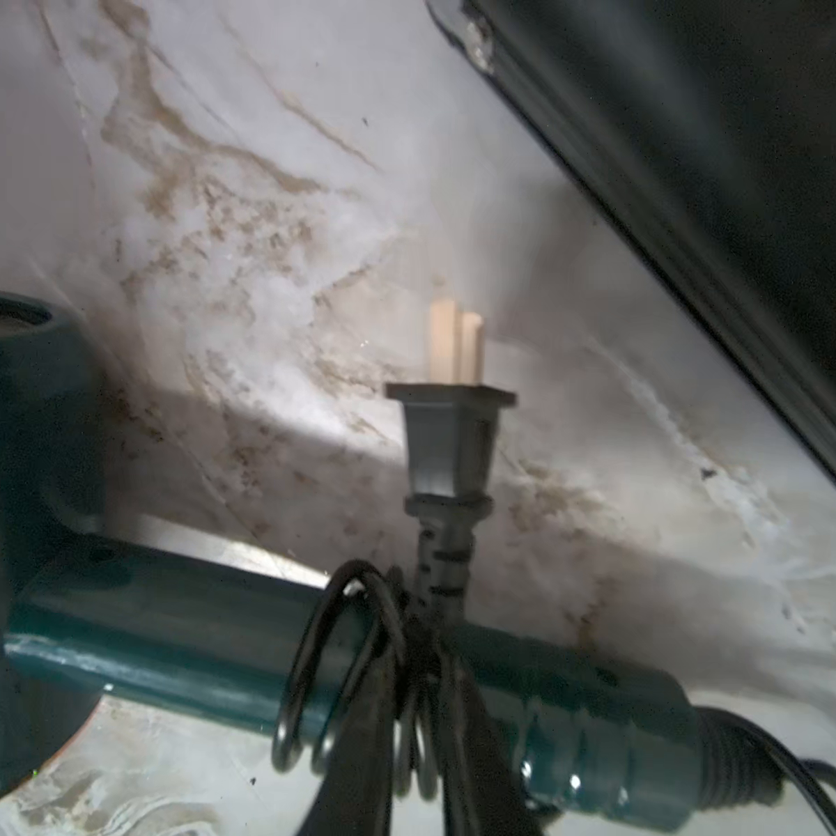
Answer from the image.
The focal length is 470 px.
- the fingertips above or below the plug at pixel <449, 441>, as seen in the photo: below
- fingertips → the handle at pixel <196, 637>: 0.054 m
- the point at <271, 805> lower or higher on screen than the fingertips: lower
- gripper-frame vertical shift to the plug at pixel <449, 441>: up 0.043 m
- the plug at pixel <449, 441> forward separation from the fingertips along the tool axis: 0.017 m
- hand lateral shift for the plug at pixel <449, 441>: right 0.005 m
